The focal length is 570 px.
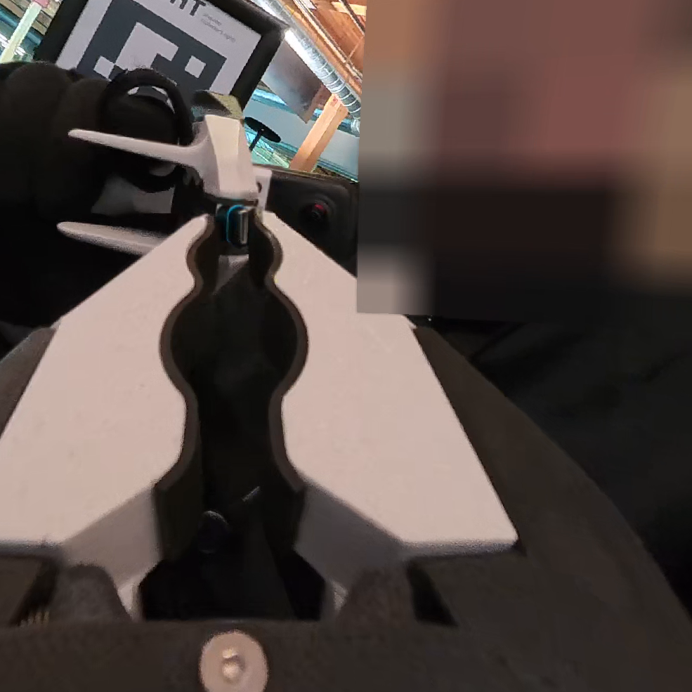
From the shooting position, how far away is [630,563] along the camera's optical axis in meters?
0.072

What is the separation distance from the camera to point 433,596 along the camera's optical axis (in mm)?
65

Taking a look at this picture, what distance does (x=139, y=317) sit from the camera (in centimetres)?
9.2

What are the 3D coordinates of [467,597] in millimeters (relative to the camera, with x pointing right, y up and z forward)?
(11, -25, 65)

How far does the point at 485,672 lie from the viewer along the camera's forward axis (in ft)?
0.184

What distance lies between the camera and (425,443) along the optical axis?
0.080 metres

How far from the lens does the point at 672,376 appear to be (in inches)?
13.22

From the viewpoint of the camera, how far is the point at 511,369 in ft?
1.265

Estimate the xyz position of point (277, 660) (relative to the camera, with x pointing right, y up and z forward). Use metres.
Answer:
(-0.007, -0.027, 0.053)

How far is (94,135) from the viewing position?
16.2 centimetres

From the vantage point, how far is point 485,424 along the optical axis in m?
0.084
